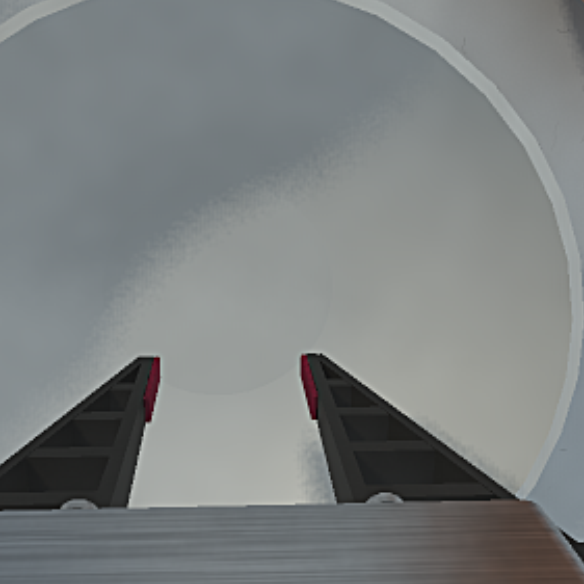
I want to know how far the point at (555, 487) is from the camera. The camera is 22.7 cm from the point at (555, 487).
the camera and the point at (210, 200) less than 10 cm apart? no
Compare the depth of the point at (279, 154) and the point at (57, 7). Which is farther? I think the point at (279, 154).
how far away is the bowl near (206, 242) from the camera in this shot About 17.4 cm from the camera.
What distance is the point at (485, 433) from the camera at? Roughly 17.2 cm.
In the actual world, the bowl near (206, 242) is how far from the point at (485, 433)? roughly 9.7 cm
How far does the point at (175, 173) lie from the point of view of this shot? I'd say 16.5 cm.
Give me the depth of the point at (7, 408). The camera is 16.9 cm from the point at (7, 408).
